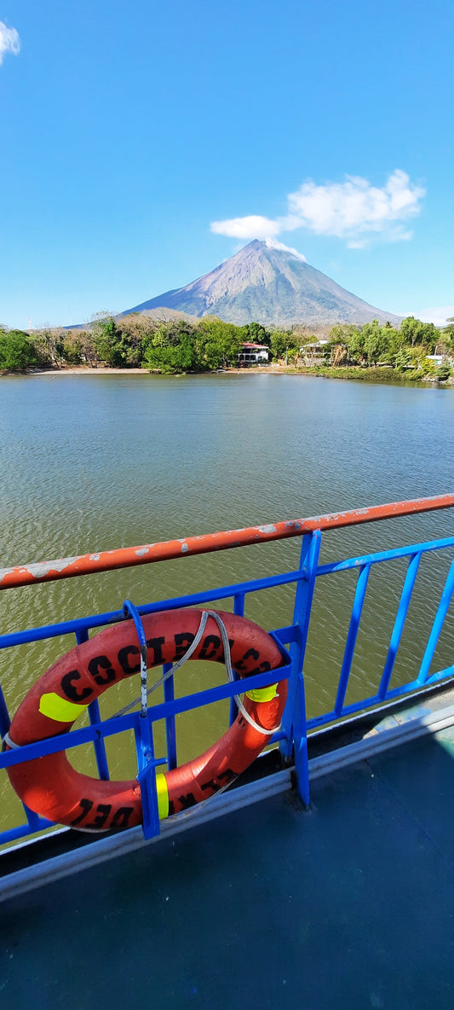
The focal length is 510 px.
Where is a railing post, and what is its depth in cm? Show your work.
Location: (296, 665)
Edges: (302, 801), (307, 534)
Size in the image = sqrt((307 - 302)^2 + (801 - 534)^2) = 267 px
Physical size: about 79.0 cm
Distance from the camera = focal length * physical size / size in the image = 510 * 79.0 / 267 = 150.9 cm
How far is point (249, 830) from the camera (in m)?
1.490
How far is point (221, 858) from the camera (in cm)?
142.2
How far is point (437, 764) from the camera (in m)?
1.695
